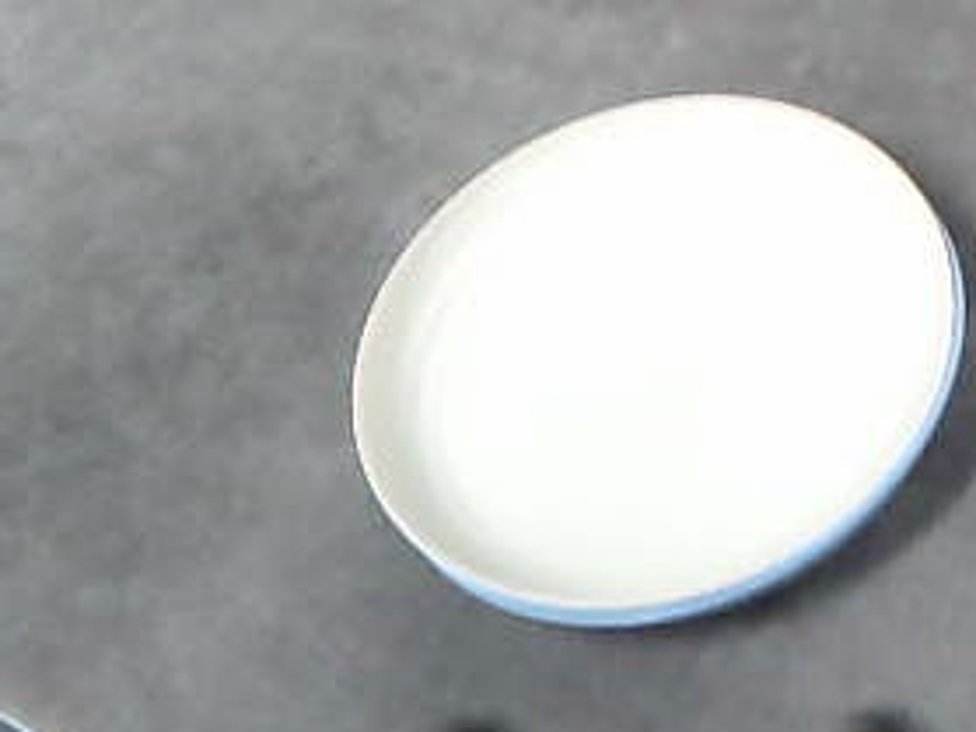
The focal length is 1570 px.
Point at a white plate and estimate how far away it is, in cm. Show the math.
Location: (655, 358)
Edge pixels: (401, 532), (919, 187)
Span in the image = √((919 - 401)² + (532 - 187)²) = 622 px
Real span ≈ 20.1 cm
Depth = focal length · real span / span in the image = 1570 · 20.1 / 622 = 50.7 cm
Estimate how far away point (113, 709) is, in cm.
53.2
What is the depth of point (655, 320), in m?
0.544
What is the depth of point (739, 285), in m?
0.538
